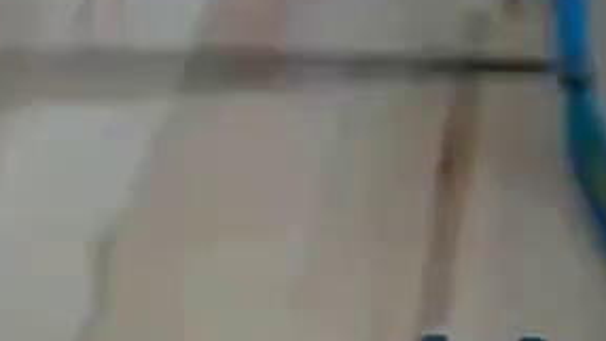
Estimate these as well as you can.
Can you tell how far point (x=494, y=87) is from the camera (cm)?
21.8 centimeters.
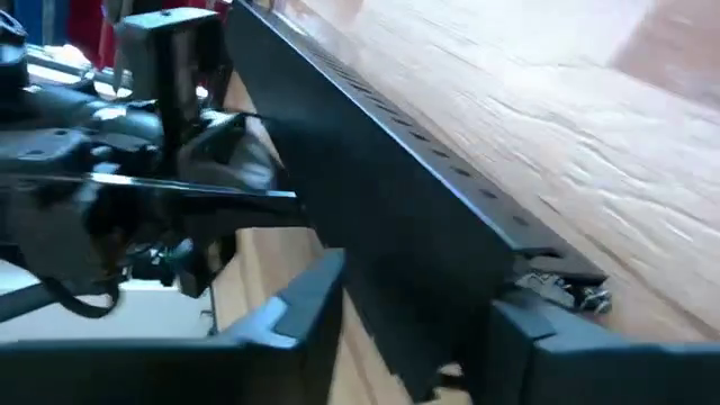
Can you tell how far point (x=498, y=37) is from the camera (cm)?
14.4 centimeters.
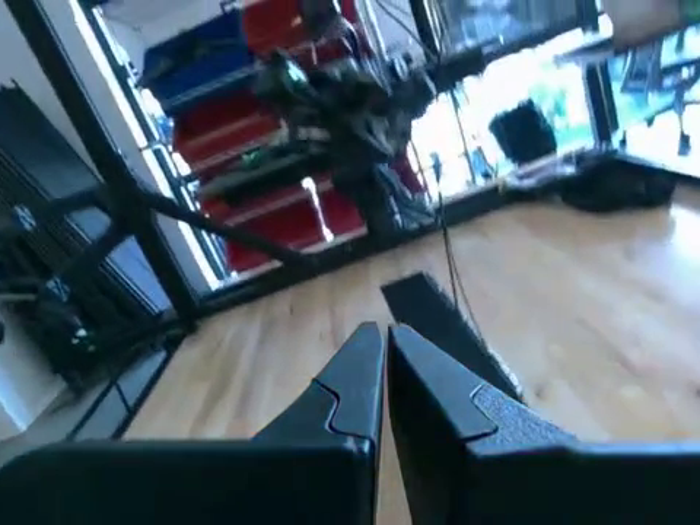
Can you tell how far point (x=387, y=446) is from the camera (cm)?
35.2 centimeters.
